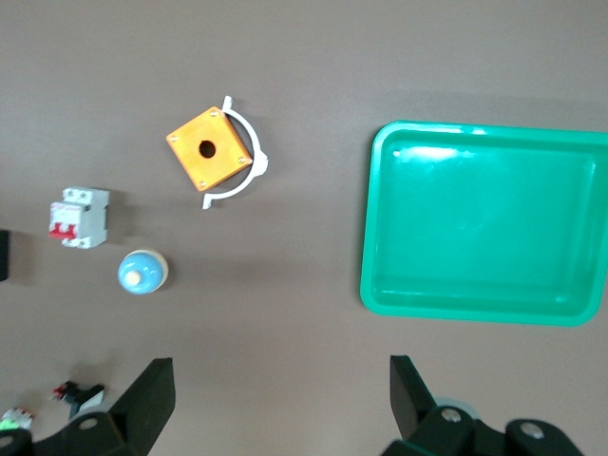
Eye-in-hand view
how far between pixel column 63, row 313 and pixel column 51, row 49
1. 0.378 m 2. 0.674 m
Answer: 1. 0.378 m
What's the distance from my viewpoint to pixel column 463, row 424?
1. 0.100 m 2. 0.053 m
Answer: 1. 0.100 m
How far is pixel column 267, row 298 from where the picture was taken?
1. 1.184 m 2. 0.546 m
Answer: 2. 0.546 m
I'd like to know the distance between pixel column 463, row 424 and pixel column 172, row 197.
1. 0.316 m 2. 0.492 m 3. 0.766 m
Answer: 2. 0.492 m
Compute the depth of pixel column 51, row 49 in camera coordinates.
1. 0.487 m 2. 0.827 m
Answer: 1. 0.487 m
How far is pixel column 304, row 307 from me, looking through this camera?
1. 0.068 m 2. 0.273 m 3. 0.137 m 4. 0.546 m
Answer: 4. 0.546 m
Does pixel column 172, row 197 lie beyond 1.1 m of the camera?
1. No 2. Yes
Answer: 1. No
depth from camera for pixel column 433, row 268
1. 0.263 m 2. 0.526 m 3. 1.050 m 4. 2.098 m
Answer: 2. 0.526 m
